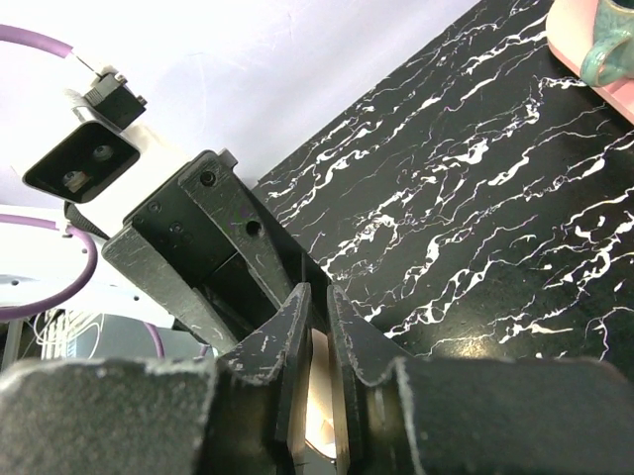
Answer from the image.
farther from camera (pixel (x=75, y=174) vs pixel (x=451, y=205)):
pixel (x=451, y=205)
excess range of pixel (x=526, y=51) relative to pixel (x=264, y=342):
42.4 centimeters
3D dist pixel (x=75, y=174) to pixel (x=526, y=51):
56.2 centimeters
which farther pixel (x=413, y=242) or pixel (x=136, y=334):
pixel (x=136, y=334)
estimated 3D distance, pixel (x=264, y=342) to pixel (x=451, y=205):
42.9 centimeters
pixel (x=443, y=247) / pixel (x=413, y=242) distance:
3.8 centimeters
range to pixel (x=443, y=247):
45.9 centimeters
